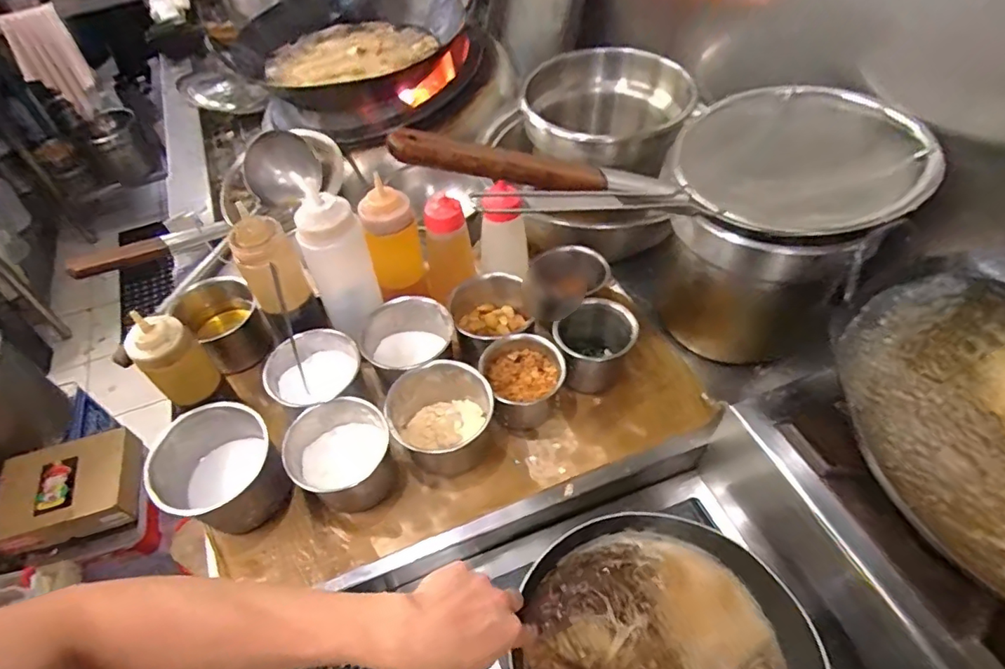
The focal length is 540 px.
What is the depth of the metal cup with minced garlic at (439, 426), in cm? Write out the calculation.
Endpoints: (440, 360), (441, 477)
Real span ≈ 14.3 cm
Span in pixels = √((441 - 440)² + (477 - 360)²) = 117 px
Distance = focal length · real span / span in pixels = 540 · 14.3 / 117 = 66.0 cm
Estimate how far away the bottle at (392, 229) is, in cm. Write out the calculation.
Endpoints: (376, 175), (411, 295)
Real span ≈ 16.5 cm
Span in pixels = √((411 - 376)² + (295 - 175)²) = 125 px
Distance = focal length · real span / span in pixels = 540 · 16.5 / 125 = 71.3 cm
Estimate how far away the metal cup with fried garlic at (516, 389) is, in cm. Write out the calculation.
Endpoints: (521, 334), (521, 433)
Real span ≈ 12.4 cm
Span in pixels = 433 - 334 = 99 px
Distance = focal length · real span / span in pixels = 540 · 12.4 / 99 = 67.6 cm
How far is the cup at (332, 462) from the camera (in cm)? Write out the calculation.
Endpoints: (282, 459), (395, 460)
Real span ≈ 13.6 cm
Span in pixels = √((395 - 282)² + (460 - 459)²) = 113 px
Distance = focal length · real span / span in pixels = 540 · 13.6 / 113 = 65.0 cm
